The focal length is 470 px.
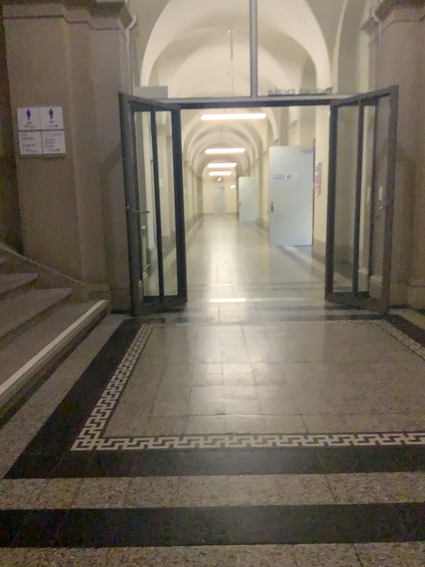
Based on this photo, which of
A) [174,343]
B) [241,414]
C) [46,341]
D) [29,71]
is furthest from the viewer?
[29,71]

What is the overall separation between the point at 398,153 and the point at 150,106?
252cm

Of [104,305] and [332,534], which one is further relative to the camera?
[104,305]

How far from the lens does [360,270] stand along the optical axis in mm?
4871

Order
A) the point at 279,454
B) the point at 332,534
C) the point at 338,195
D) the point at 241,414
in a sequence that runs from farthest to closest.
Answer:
1. the point at 338,195
2. the point at 241,414
3. the point at 279,454
4. the point at 332,534

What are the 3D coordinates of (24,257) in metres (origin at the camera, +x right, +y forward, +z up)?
(-1.85, 4.64, 0.20)

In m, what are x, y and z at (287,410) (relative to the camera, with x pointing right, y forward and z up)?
(0.41, 2.51, -0.71)

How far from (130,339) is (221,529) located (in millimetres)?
2394

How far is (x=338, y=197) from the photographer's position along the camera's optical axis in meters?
5.00

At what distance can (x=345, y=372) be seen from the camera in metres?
3.04

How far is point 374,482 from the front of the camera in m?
1.85

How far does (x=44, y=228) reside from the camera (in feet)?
15.0

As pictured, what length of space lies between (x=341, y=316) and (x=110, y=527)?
3.26m

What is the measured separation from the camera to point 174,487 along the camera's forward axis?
72.9 inches

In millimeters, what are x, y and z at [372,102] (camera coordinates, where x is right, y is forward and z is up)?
(1569, 4590, 1716)

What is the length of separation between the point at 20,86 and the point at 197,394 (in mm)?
3440

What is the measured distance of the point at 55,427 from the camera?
7.79 feet

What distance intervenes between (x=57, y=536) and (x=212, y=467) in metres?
0.66

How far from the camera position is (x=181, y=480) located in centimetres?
190

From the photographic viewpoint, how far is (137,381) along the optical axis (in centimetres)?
298

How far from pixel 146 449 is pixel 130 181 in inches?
114

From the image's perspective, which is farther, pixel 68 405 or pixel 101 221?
pixel 101 221

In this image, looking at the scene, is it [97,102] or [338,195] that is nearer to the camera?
[97,102]
